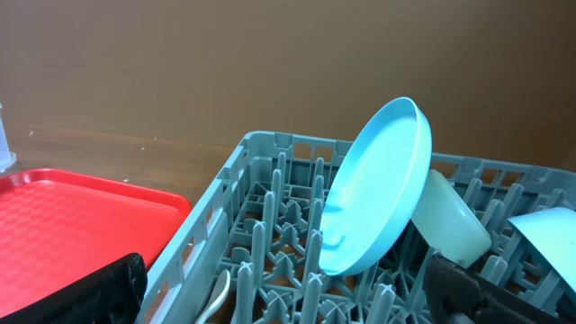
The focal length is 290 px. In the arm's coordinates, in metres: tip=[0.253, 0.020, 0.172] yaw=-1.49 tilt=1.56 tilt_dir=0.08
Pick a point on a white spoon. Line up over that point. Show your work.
White spoon: pixel (216, 292)
Going straight down, the gripper lands: below the picture
Gap right in the picture: about -0.051 m
Gap up in the picture: about 0.127 m
Picture right, in the arm's axes = (cos(yaw), sin(yaw)) = (cos(-1.49), sin(-1.49)) = (0.081, -0.997)
Picture up, in the arm's axes = (-sin(yaw), cos(yaw)) = (0.997, 0.081)
Move = gap right * picture right + gap up * picture up = -0.051 * (0.081, -0.997) + 0.127 * (0.997, 0.081) = (0.122, 0.061) m
Target = tip + move = (0.253, 0.020) + (0.122, 0.061) = (0.375, 0.081) m
Length of the move = sqrt(0.122^2 + 0.061^2) = 0.136 m
Lined up already (within 0.02 m)? 0.136 >= 0.02, so no
